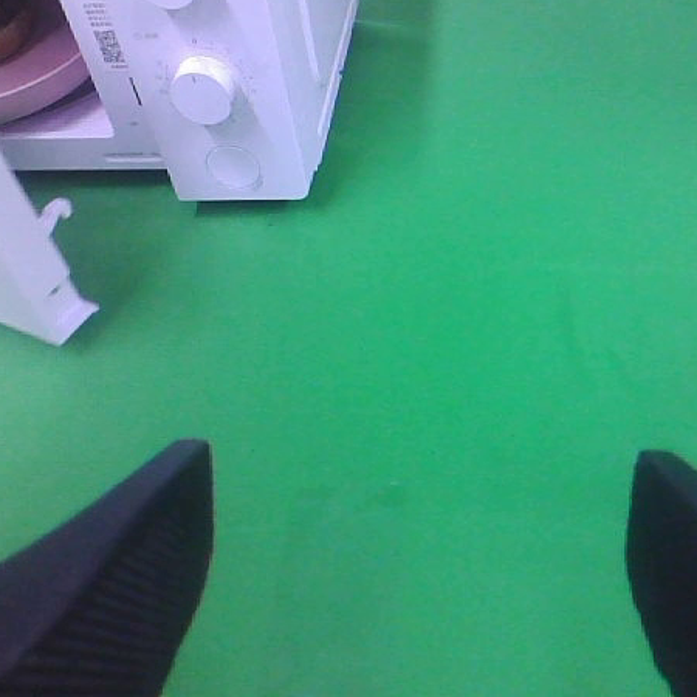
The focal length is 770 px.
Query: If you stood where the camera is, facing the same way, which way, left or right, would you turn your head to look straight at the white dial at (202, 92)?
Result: left
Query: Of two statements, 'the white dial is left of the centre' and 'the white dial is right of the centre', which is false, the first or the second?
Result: the second
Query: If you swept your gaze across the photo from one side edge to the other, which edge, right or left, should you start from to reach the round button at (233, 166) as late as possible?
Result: right
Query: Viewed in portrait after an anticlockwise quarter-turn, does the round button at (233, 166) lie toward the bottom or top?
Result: bottom
